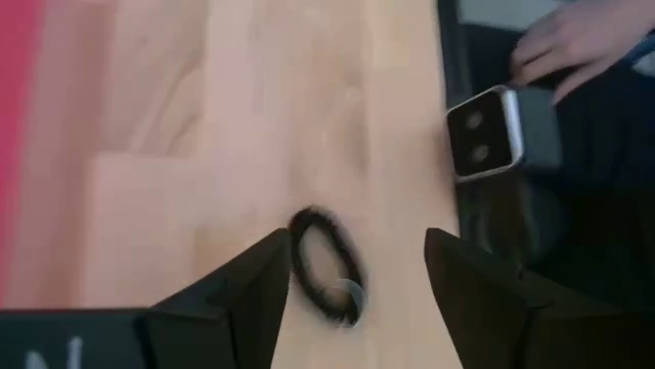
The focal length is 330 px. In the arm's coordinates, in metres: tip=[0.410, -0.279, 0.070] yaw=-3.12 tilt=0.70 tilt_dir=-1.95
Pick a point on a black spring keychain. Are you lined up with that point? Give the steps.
Black spring keychain: at (326, 263)
Going straight down, the gripper lands at: (311, 260)
Error right in the picture ≈ 0.009 m
Error up in the picture ≈ -0.002 m
Picture right, in the arm's axes = (cos(yaw), sin(yaw)) = (cos(-3.12), sin(-3.12)) = (-1.000, -0.022)
Picture up, in the arm's axes = (-sin(yaw), cos(yaw)) = (0.022, -1.000)
Move = error right × picture right + error up × picture up = 0.009 × (-1.000, -0.022) + (-0.002) × (0.022, -1.000) = (-0.009, 0.002) m
Goal = tip + move = (0.410, -0.279) + (-0.009, 0.002) = (0.401, -0.277) m
Distance to move = √((-0.009)² + 0.002²) = 0.009 m
Lined up (within 0.02 m)? 0.009 < 0.02, so yes
